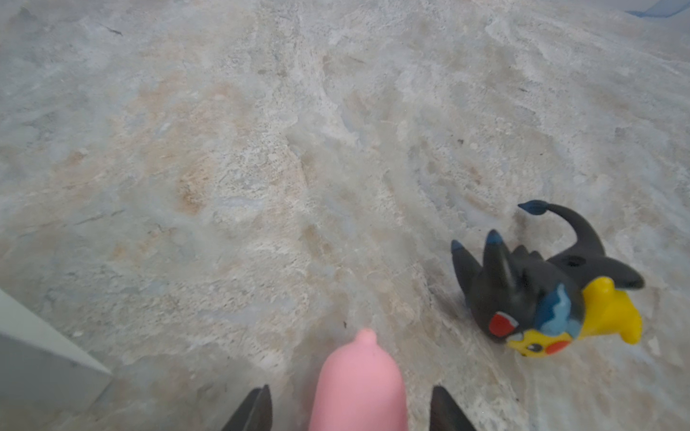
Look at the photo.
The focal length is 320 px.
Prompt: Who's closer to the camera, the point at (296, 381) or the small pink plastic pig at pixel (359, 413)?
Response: The small pink plastic pig at pixel (359, 413).

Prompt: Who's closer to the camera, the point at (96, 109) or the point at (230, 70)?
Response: The point at (96, 109).

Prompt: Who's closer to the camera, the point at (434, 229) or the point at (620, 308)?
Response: The point at (620, 308).

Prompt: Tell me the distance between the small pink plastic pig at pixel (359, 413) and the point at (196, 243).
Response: Looks like 9.6 cm.

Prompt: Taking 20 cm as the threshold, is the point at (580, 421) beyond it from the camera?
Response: no

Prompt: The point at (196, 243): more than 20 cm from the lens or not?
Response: no

